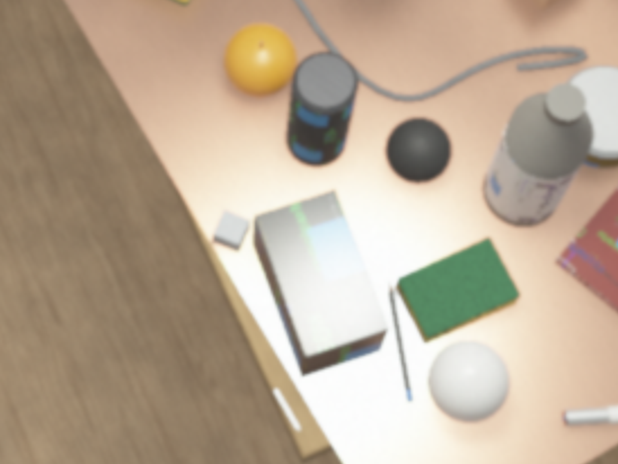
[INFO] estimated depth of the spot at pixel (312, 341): 1.39m
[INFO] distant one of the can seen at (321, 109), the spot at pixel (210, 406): the spot at pixel (210, 406)
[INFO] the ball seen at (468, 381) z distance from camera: 1.40m
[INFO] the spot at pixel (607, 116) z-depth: 1.51m
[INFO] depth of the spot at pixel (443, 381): 1.41m
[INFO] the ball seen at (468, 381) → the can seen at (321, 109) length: 0.24m
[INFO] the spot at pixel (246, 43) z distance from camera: 1.49m
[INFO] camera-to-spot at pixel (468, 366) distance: 1.40m
